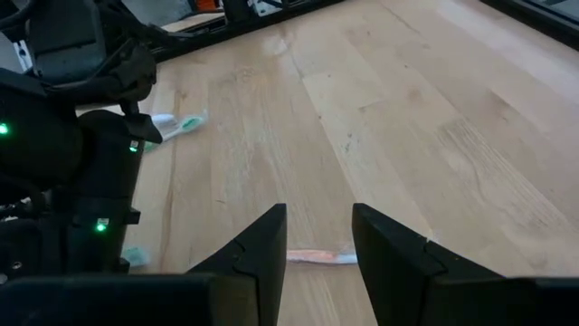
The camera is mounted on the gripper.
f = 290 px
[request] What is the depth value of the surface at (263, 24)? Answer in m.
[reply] approx. 0.56 metres
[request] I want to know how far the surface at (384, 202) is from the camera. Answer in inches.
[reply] approx. 10 inches
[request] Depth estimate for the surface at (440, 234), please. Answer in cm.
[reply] approx. 23 centimetres
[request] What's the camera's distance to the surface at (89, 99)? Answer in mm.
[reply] approx. 185 millimetres
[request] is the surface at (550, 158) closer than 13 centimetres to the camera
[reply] no
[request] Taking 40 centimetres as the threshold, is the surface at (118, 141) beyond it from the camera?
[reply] no
